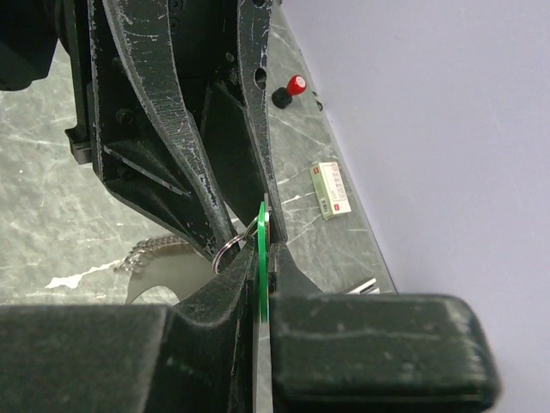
Input: Give me the depth of the surface at <308, 83>.
Output: Estimated at 79.9 centimeters.
Input: How far is the surface at <174, 207> from me, looking through this camera?
Output: About 16.0 centimeters.
Input: I'm trying to figure out if the surface at <446, 291> or the surface at <480, 193> is closer to the camera. Which?
Output: That's the surface at <480, 193>.
Input: Estimate depth: the surface at <378, 280>.
Output: Estimated at 75.8 centimeters.
Input: Give me the depth of the surface at <443, 246>.
Output: Maybe 69.0 centimeters.
Input: What's the distance to the surface at <250, 129> from the camera position?
Output: Somewhere near 15.5 centimeters.
Input: Distance of the surface at <378, 280> relative to the surface at <443, 246>?
Output: About 15.6 centimeters.
